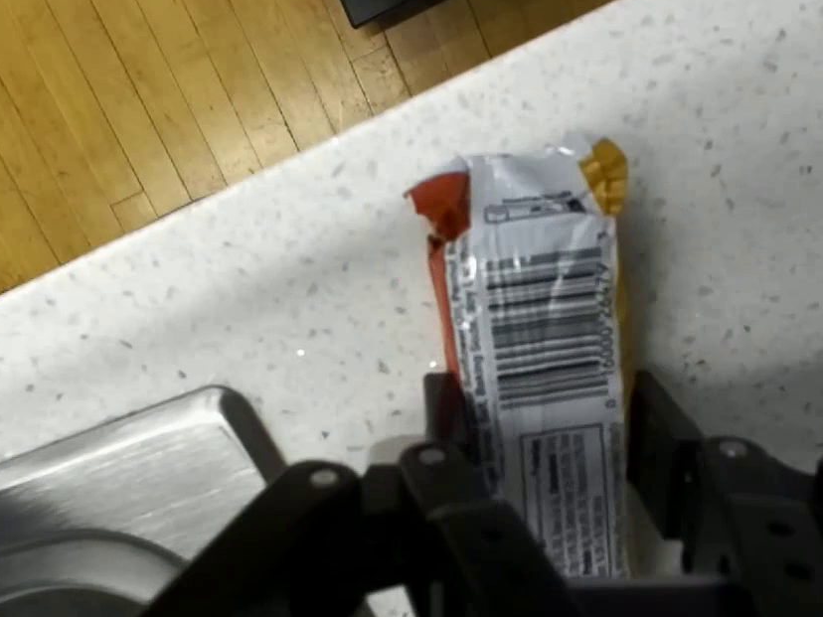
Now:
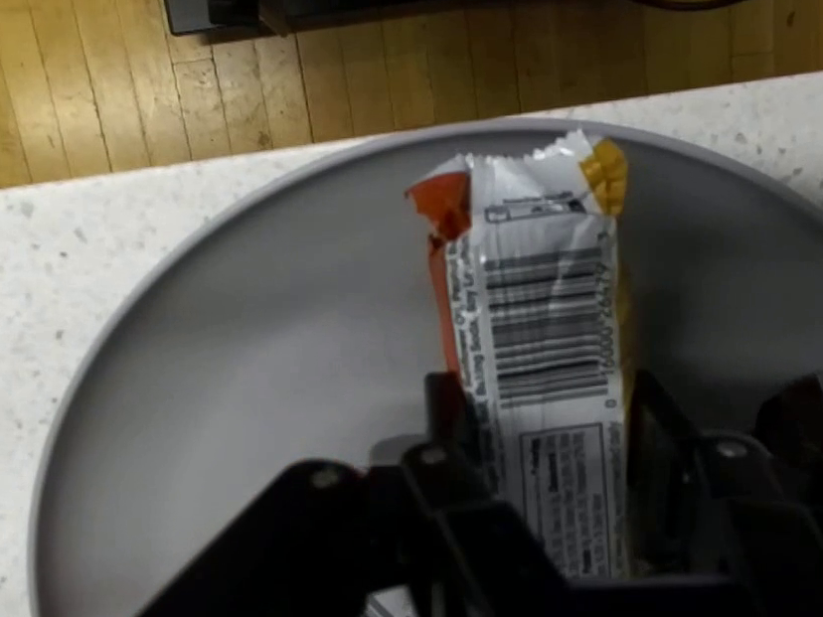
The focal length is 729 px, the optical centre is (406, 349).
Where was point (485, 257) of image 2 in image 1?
moved
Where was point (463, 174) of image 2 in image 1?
moved
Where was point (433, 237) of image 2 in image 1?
moved
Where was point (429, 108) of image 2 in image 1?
hidden
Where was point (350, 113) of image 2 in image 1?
hidden
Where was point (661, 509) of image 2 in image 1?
on the gripper
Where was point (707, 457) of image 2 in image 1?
on the gripper
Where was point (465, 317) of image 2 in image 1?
moved
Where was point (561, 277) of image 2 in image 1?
moved
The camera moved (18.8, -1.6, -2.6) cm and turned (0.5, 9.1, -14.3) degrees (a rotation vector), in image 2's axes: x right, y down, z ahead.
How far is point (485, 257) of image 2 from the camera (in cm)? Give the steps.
In image 1: it moved, so can't triangulate
Depth ≈ 14.7 cm
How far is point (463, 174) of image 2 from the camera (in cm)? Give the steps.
In image 1: it moved, so can't triangulate
Depth ≈ 15.2 cm
